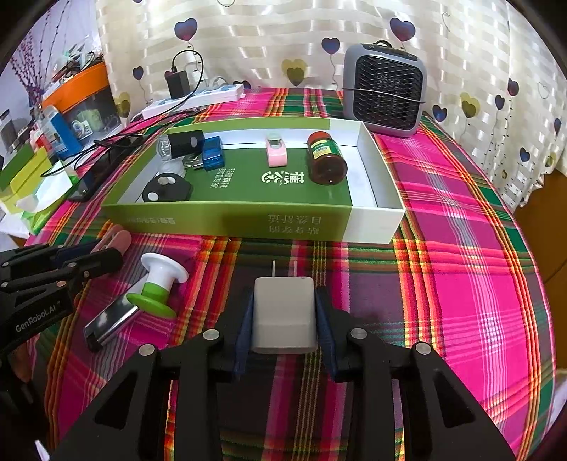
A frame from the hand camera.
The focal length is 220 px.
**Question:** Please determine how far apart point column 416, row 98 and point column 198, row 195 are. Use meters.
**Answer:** 0.295 m.

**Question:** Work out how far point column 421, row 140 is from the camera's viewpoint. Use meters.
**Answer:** 0.265 m.

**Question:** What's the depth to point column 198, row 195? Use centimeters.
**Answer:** 18.8 cm.

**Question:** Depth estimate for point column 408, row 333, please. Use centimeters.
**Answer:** 10.7 cm.

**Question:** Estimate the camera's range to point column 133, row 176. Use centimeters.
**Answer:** 18.1 cm.

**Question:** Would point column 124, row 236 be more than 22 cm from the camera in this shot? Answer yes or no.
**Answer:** No.

